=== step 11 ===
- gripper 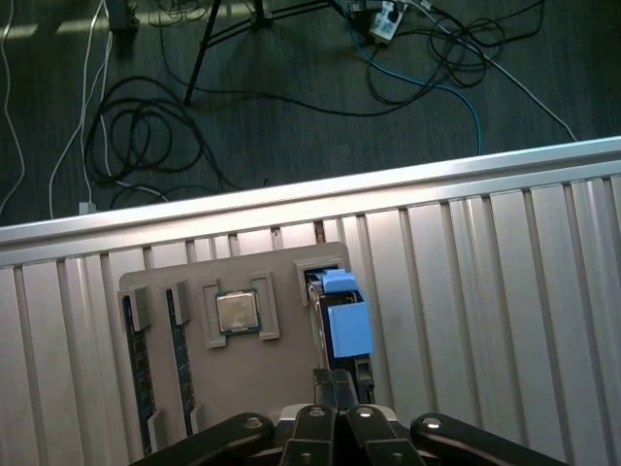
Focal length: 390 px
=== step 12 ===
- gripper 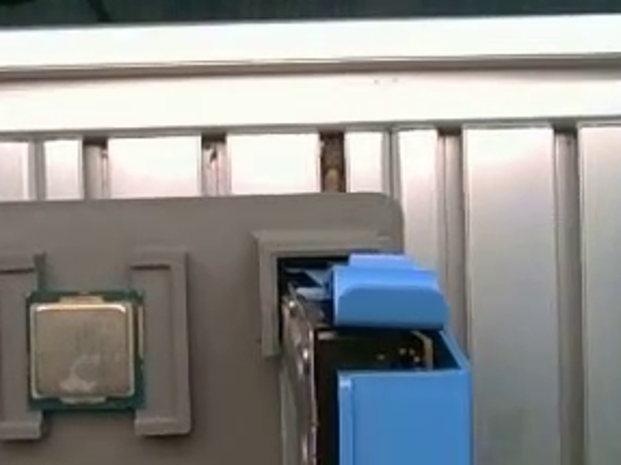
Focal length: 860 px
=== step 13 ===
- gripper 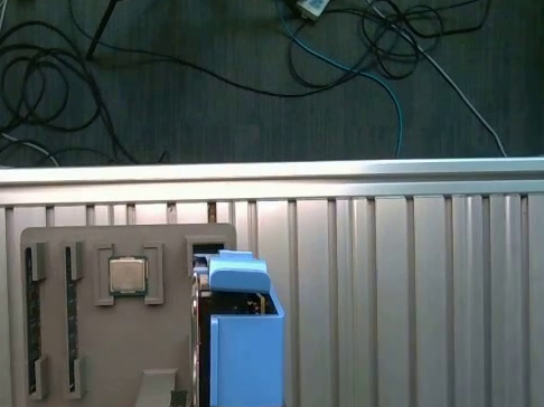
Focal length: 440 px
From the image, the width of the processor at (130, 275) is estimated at 0.036 m.
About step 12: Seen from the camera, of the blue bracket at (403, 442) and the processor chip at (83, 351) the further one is the processor chip.
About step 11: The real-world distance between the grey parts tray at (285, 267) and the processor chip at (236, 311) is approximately 0.058 m.
